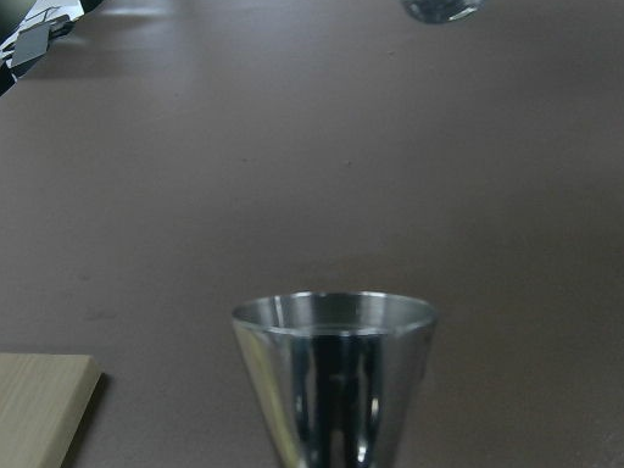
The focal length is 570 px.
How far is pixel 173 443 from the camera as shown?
30.7 cm

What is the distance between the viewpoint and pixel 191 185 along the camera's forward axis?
0.486 m

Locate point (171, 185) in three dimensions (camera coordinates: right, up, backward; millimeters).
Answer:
(-123, 42, -490)

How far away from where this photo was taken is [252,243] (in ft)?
1.381

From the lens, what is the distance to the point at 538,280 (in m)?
0.362

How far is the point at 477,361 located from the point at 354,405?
23.0 cm

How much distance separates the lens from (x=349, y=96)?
57.0 cm

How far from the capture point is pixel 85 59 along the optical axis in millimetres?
737

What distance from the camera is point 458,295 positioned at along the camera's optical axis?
0.361m

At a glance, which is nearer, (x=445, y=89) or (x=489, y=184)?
(x=489, y=184)

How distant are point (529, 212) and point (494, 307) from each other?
0.096m

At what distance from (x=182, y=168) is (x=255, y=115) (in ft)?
0.340

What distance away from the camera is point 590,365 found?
0.314 meters

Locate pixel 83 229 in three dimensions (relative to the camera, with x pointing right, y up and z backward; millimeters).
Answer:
(-188, 3, -459)

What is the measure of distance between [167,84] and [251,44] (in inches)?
4.91

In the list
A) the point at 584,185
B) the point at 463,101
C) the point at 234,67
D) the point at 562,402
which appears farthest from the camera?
the point at 234,67

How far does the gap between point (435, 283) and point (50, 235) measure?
30.8 cm

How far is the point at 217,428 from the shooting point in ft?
1.019

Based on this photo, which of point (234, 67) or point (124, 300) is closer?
point (124, 300)

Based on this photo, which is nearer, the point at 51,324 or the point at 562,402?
the point at 562,402

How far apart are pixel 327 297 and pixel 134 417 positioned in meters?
0.217

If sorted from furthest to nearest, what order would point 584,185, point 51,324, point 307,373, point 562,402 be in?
point 584,185
point 51,324
point 562,402
point 307,373

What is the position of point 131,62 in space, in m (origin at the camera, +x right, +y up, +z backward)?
(-0.230, 0.217, -0.706)
